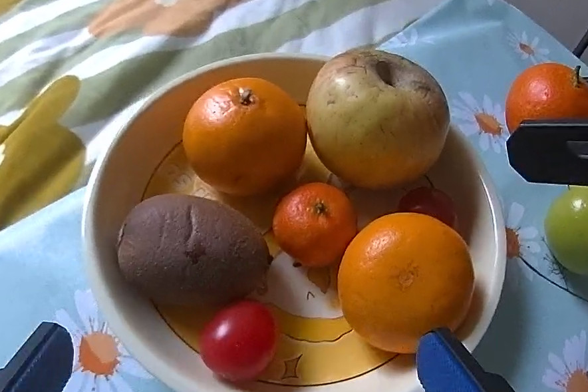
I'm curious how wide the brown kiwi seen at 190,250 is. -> About 6.3 cm.
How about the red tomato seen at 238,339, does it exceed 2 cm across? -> Yes.
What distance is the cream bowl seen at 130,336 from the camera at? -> About 14.4 cm.
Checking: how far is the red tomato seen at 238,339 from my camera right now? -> About 14.7 cm.
